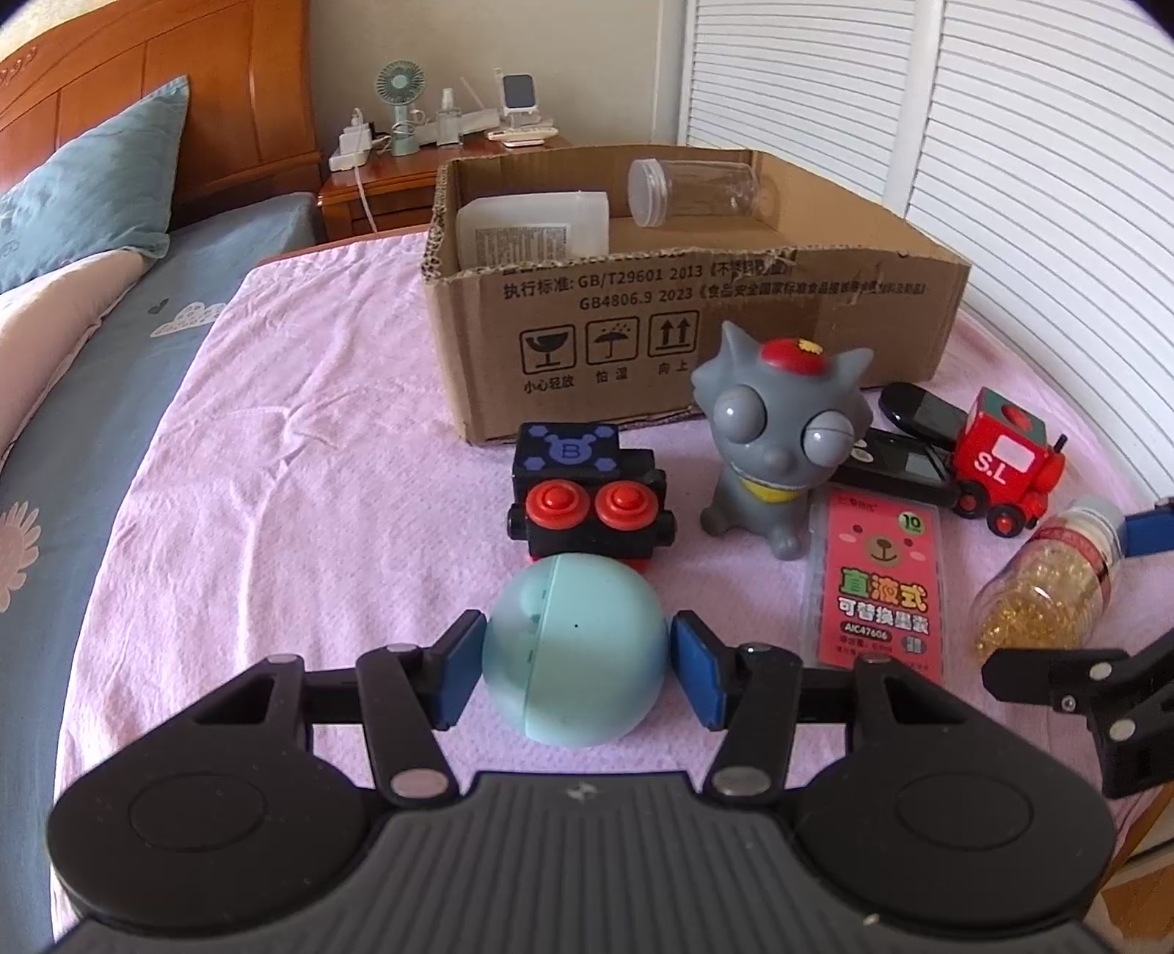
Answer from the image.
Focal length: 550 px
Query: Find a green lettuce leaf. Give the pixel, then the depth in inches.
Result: No green lettuce leaf in view.
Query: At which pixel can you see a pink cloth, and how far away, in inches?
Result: (309, 470), 8.3 inches
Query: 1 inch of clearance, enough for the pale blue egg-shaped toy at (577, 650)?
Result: No.
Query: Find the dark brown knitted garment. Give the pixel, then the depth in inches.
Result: Not in view.
